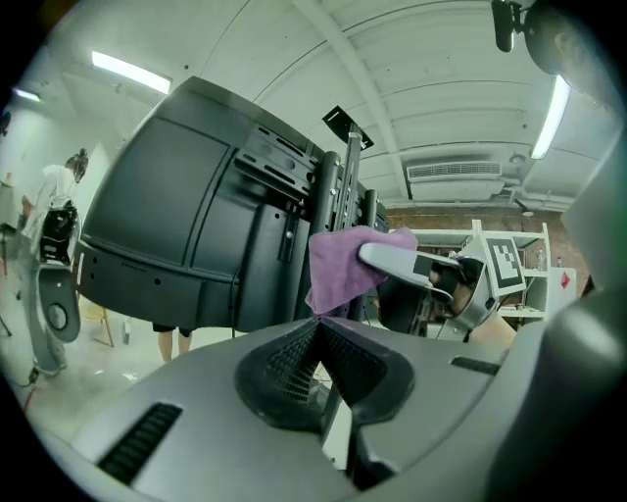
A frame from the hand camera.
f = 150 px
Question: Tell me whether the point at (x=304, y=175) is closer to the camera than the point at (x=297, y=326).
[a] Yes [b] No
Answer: [b] No

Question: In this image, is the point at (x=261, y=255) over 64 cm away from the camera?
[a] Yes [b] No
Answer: [b] No

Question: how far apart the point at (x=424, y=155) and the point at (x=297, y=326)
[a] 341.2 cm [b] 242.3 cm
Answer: [b] 242.3 cm

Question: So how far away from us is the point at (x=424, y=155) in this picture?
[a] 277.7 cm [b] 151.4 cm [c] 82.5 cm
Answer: [b] 151.4 cm

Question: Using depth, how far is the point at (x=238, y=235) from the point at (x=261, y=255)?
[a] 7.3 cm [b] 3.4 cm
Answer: [a] 7.3 cm

